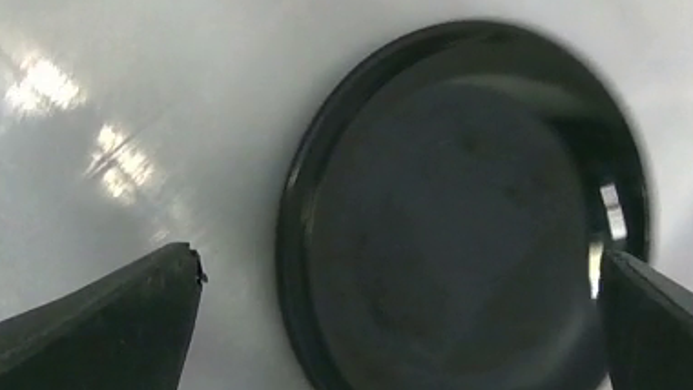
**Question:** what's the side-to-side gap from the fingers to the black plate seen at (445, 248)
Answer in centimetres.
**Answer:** right: 1.2cm

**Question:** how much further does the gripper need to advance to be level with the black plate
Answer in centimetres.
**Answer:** 5.6cm

